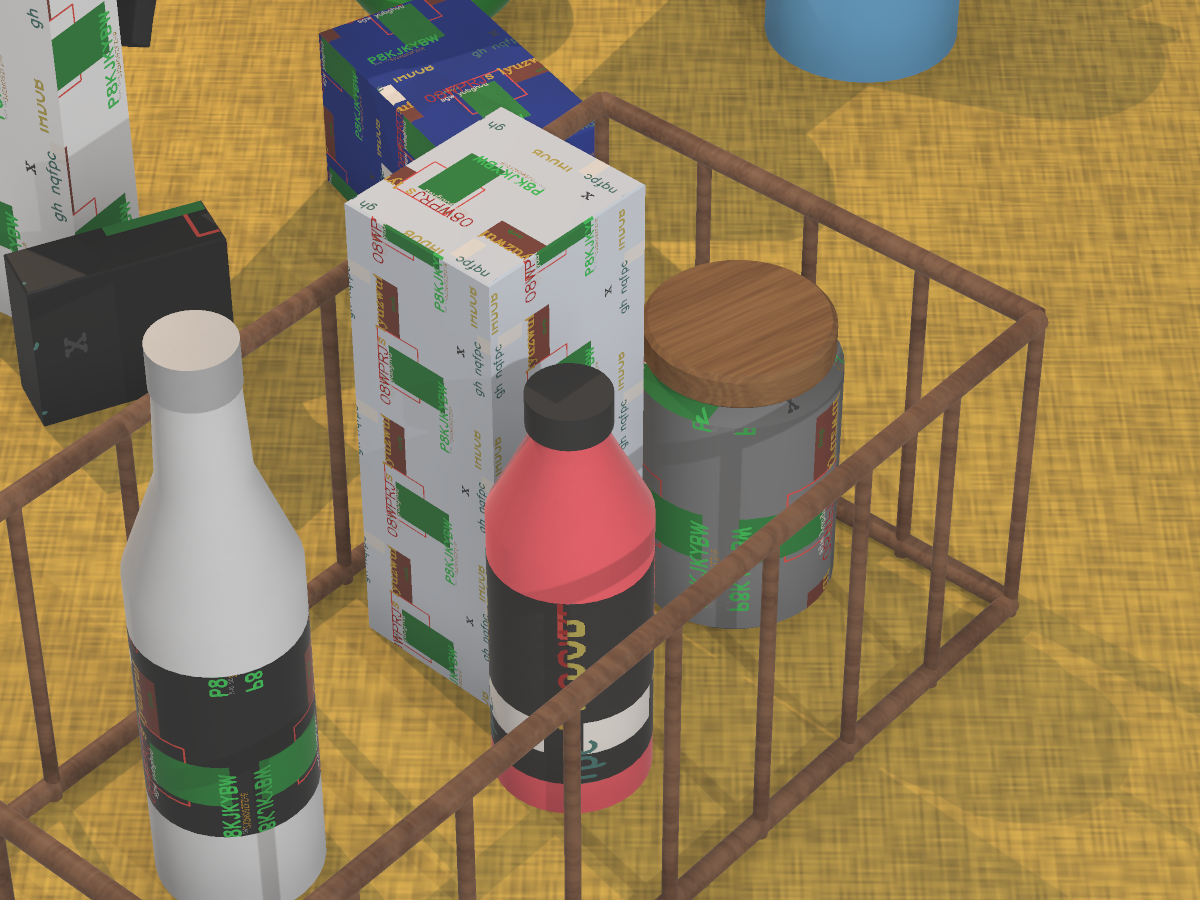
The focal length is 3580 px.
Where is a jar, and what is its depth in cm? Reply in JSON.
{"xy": [740, 428], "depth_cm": 126.9}
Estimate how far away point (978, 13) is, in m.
1.653
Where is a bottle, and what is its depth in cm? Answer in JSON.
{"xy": [219, 638], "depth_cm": 114.6}
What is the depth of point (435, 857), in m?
1.253
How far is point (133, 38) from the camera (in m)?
1.458
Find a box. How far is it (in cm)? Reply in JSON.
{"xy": [462, 347], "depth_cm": 120.5}
